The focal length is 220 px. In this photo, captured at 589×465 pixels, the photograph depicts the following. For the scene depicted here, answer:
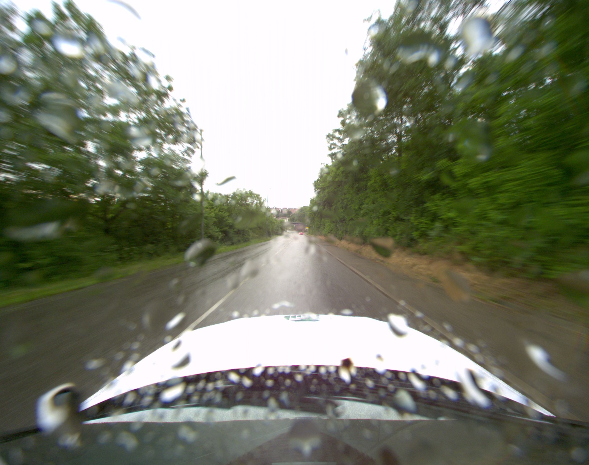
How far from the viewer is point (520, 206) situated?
540 cm

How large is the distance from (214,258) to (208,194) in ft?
38.7

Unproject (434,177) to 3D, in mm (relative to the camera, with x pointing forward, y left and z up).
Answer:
(9052, -5582, 2158)

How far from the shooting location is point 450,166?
26.0ft

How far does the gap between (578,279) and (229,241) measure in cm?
2290

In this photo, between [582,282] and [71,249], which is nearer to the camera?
[582,282]

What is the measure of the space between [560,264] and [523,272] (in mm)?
869

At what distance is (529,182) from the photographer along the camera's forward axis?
4.99 metres

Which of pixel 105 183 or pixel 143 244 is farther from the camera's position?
pixel 143 244

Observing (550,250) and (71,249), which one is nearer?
(550,250)

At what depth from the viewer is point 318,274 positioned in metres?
8.01

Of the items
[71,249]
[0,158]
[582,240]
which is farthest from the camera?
[71,249]

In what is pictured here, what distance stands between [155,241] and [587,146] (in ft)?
52.7

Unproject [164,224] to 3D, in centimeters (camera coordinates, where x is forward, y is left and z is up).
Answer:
(1471, 893, 42)

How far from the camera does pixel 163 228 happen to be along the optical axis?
1369cm

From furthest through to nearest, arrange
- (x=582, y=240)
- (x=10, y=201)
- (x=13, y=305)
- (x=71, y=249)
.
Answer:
(x=71, y=249), (x=10, y=201), (x=13, y=305), (x=582, y=240)

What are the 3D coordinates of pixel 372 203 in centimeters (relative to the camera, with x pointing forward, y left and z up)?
(1592, -531, 199)

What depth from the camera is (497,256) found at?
5.75 metres

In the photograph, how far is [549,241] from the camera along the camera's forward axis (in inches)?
186

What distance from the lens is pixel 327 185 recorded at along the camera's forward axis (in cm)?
2943

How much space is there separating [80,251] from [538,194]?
12883 mm

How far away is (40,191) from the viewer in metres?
6.54

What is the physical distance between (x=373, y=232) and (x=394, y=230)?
1.42m
